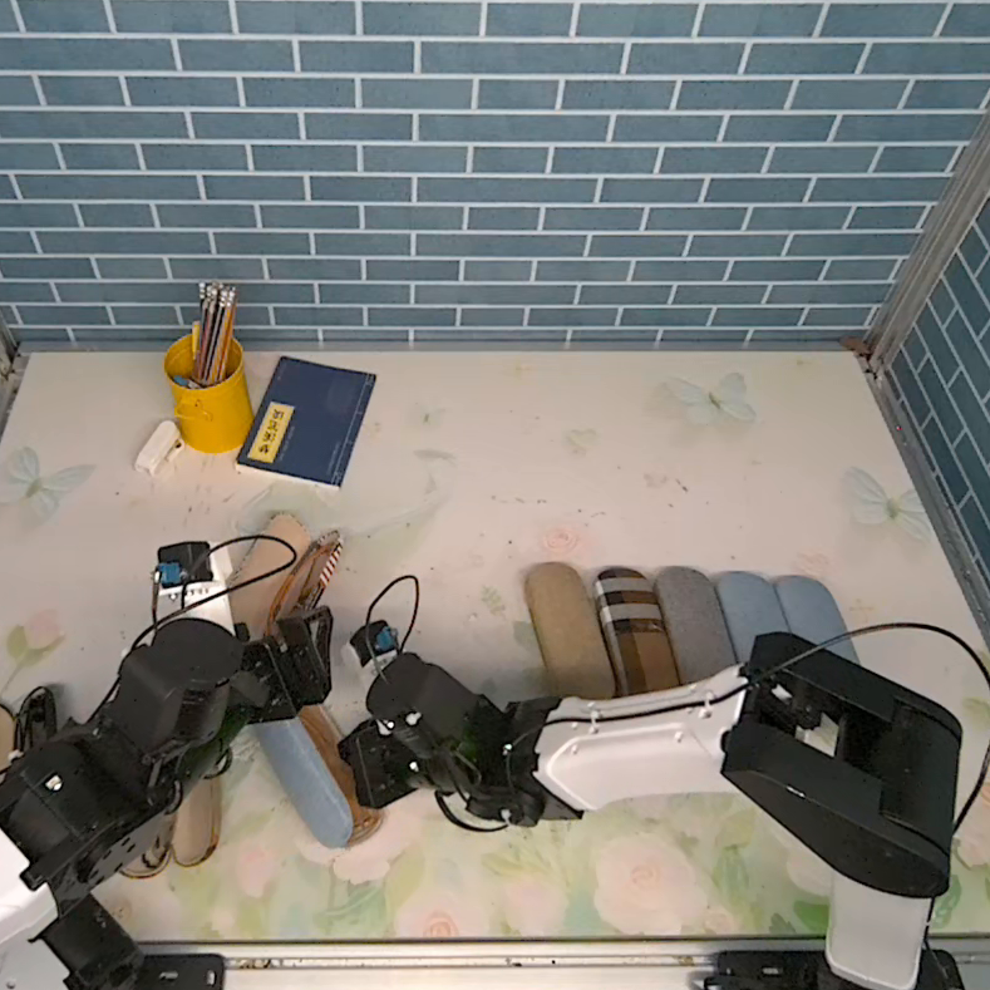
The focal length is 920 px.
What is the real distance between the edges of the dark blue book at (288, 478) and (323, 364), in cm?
17.3
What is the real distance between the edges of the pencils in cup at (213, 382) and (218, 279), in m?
0.119
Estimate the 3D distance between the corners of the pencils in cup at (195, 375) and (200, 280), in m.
0.109
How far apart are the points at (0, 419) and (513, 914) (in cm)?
83.9
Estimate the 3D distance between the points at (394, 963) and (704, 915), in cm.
27.1
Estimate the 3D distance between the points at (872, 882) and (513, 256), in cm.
81.3
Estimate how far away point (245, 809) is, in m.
0.857
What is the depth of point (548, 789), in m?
0.641
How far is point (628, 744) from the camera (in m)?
0.576
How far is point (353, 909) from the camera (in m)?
0.803
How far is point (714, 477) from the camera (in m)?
1.114
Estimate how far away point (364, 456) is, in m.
1.119
